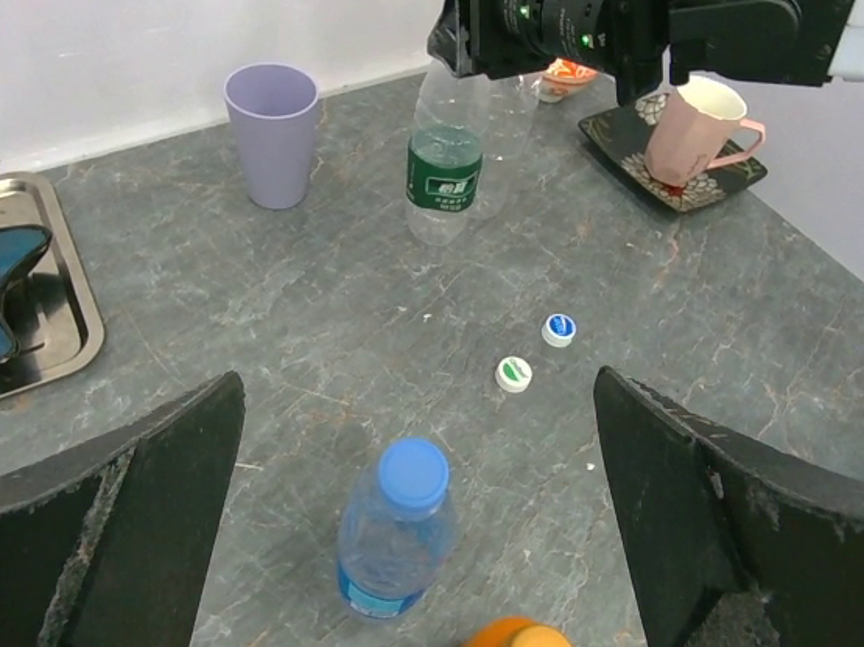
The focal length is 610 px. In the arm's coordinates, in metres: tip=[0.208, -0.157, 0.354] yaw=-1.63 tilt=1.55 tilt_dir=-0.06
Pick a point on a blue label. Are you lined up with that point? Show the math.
Blue label: at (374, 607)
Going straight down, the gripper lands at: (355, 644)
Gap right in the image ~ 0.007 m
Gap up in the image ~ 0.007 m
Image right, in the arm's axes = (cos(yaw), sin(yaw)) = (cos(-1.63), sin(-1.63)) = (-0.059, -0.998)
Image up, in the arm's axes = (-sin(yaw), cos(yaw)) = (0.998, -0.059)
Move = gap right * image right + gap up * image up = 0.007 * (-0.059, -0.998) + 0.007 * (0.998, -0.059) = (0.007, -0.007) m
New position = tip + move = (0.208, -0.157) + (0.007, -0.007) = (0.215, -0.164) m
Distance to move = sqrt(0.007**2 + (-0.007)**2) = 0.010 m
Lined up (within 0.02 m)? 0.010 < 0.02, so yes
